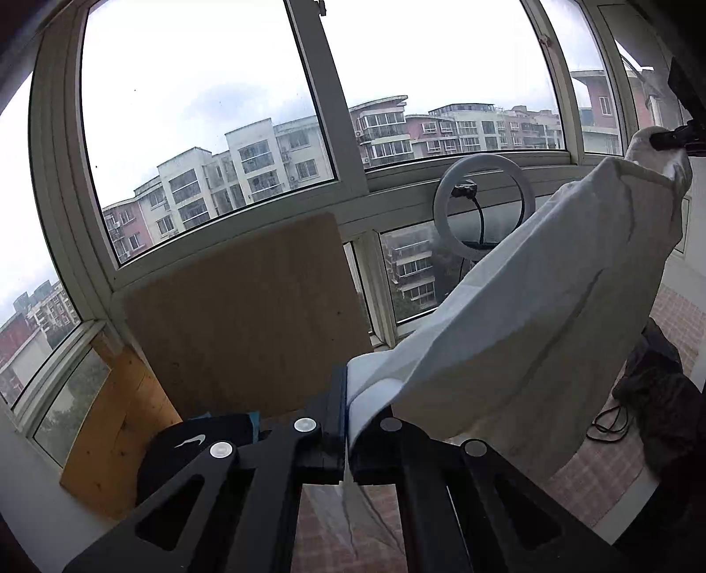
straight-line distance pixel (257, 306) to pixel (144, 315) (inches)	11
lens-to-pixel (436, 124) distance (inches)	22
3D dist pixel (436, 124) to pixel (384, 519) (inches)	33
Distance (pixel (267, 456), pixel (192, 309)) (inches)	21
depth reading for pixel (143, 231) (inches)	18
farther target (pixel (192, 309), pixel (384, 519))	pixel (192, 309)
